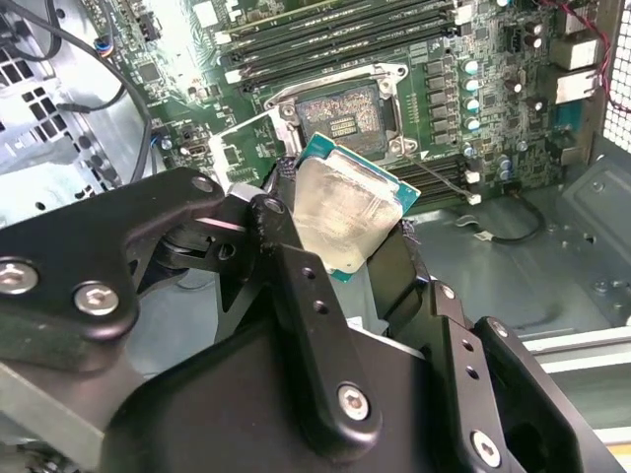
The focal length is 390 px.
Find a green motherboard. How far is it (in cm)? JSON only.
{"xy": [432, 83], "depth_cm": 26.5}
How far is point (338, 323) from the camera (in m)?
0.08
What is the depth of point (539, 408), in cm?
8.9
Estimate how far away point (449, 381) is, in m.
0.08
